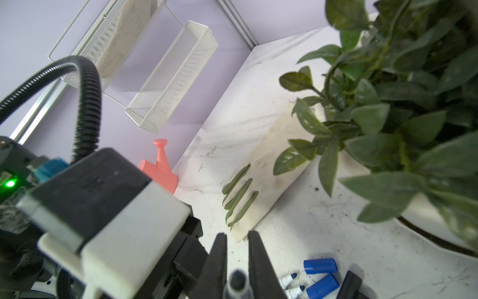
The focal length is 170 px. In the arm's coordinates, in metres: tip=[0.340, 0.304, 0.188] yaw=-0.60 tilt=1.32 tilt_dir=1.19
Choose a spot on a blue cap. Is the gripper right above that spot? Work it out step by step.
Blue cap: at (322, 265)
Spot straight below the gripper: (234, 240)
Gap right in the picture ≈ -0.005 m, ignoring height (the point only appears right of the landing spot because of the viewpoint)
Gap up in the picture ≈ 0.010 m, ignoring height (the point only appears below the landing spot because of the viewpoint)
Picture right, in the arm's axes = (cos(yaw), sin(yaw)) = (cos(-0.60), sin(-0.60)) = (0.825, -0.565)
Picture up, in the arm's axes = (-sin(yaw), cos(yaw)) = (0.565, 0.825)
Move = gap right * picture right + gap up * picture up = -0.005 * (0.825, -0.565) + 0.010 * (0.565, 0.825) = (0.002, 0.011) m
Goal = tip + move = (0.340, 0.304) + (0.002, 0.011) = (0.342, 0.315) m
Distance to move = sqrt(0.002^2 + 0.011^2) = 0.011 m
Lined up (within 0.02 m)? 0.011 < 0.02, so yes
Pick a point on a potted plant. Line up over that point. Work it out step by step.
Potted plant: at (397, 98)
Spot straight below the gripper: (234, 240)
Gap right in the picture ≈ 0.100 m
Gap up in the picture ≈ 0.043 m
Picture right, in the arm's axes = (cos(yaw), sin(yaw)) = (cos(-0.60), sin(-0.60)) = (0.825, -0.565)
Picture up, in the arm's axes = (-sin(yaw), cos(yaw)) = (0.565, 0.825)
Move = gap right * picture right + gap up * picture up = 0.100 * (0.825, -0.565) + 0.043 * (0.565, 0.825) = (0.107, -0.021) m
Goal = tip + move = (0.340, 0.304) + (0.107, -0.021) = (0.447, 0.283) m
Distance to move = sqrt(0.107^2 + (-0.021)^2) = 0.109 m
Lined up to begin with (within 0.02 m)? 0.109 >= 0.02, so no
